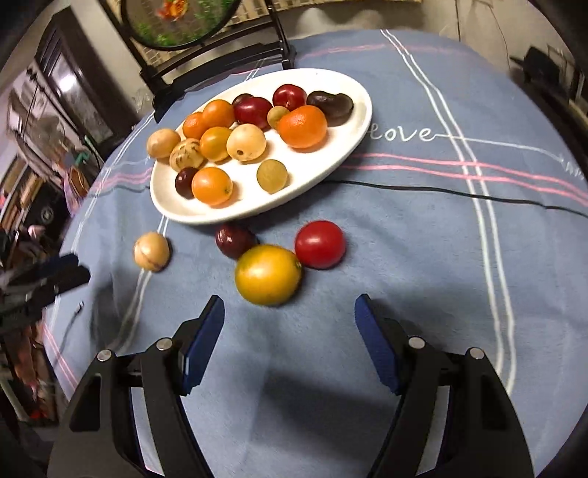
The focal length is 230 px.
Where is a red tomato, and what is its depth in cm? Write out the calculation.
Pixel: (319, 244)
Edges: (294, 244), (345, 244)
Apparent span = 345 - 294 = 51 px
Real span ≈ 3.1 cm
Depth = focal length × real span / apparent span = 230 × 3.1 / 51 = 14.0 cm
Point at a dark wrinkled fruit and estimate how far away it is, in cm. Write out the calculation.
Pixel: (233, 239)
Edges: (220, 249), (246, 229)
Apparent span = √((246 - 220)² + (249 - 229)²) = 33 px
Real span ≈ 2.4 cm
Depth = focal length × real span / apparent span = 230 × 2.4 / 33 = 16.7 cm
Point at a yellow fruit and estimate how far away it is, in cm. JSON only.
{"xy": [268, 273], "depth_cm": 12.6}
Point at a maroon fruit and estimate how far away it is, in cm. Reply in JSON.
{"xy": [290, 97], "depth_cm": 20.6}
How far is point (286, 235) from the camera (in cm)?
16.9
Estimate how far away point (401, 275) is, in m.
0.128
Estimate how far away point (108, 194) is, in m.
0.317
